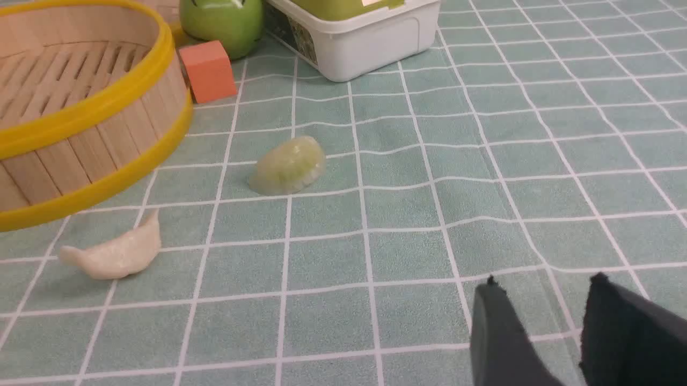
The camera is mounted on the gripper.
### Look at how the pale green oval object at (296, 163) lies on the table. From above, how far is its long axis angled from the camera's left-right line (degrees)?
24

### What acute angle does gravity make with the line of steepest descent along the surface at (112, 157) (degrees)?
2

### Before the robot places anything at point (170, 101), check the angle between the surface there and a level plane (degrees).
89

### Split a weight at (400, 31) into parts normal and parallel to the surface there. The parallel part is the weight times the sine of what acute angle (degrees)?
81

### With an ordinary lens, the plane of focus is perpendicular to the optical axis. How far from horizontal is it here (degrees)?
48

